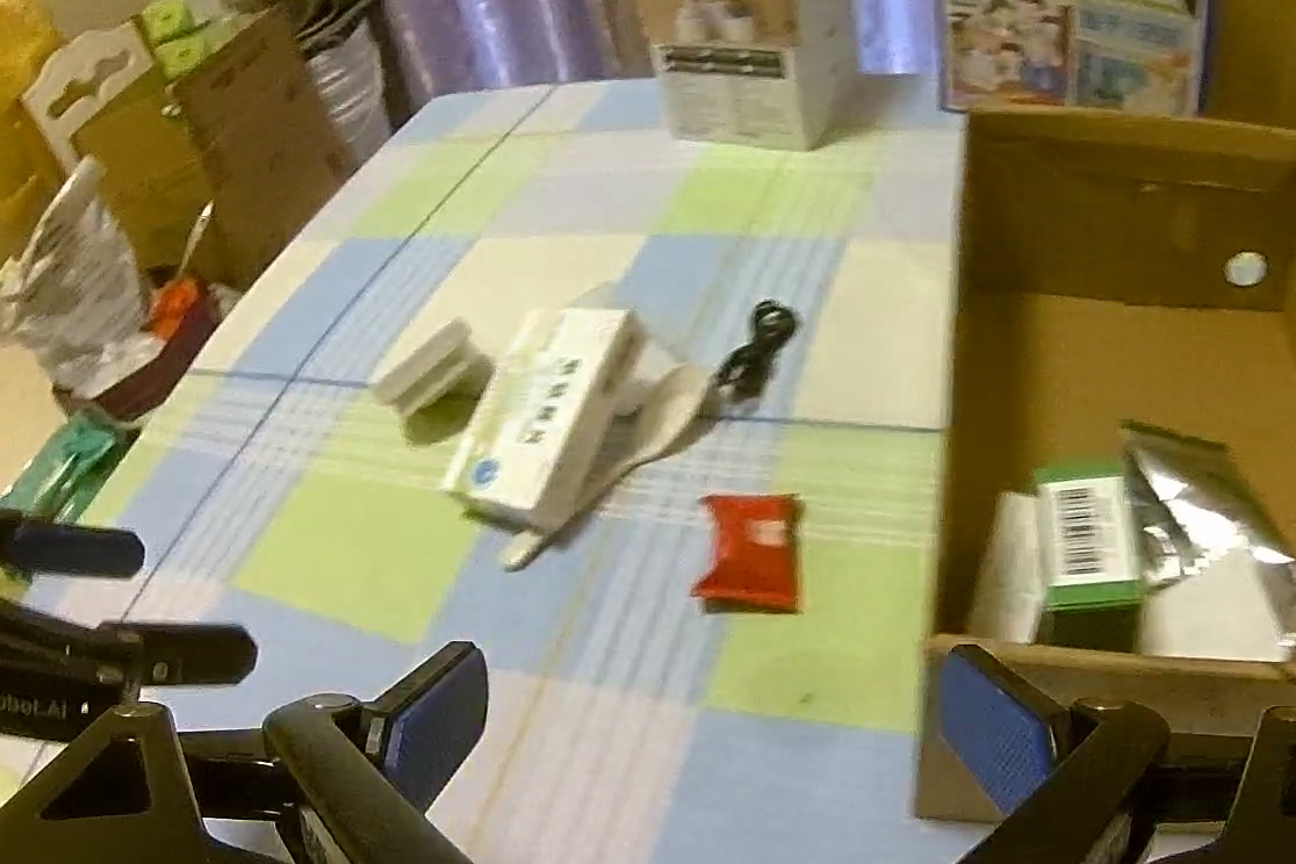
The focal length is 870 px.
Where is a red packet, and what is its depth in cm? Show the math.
Location: (750, 552)
Edge pixels: (710, 553), (798, 553)
Span in pixels = 798 - 710 = 88 px
Physical span ≈ 4.0 cm
Distance from the camera = focal length · physical span / span in pixels = 870 · 4.0 / 88 = 39.5 cm
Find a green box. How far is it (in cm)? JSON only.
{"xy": [1087, 552], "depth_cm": 24.1}
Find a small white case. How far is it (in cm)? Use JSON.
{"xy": [431, 372], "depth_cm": 49.2}
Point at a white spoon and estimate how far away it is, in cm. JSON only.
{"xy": [652, 418], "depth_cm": 48.0}
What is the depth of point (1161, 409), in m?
0.424
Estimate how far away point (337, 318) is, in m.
0.621
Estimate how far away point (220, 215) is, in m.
1.183
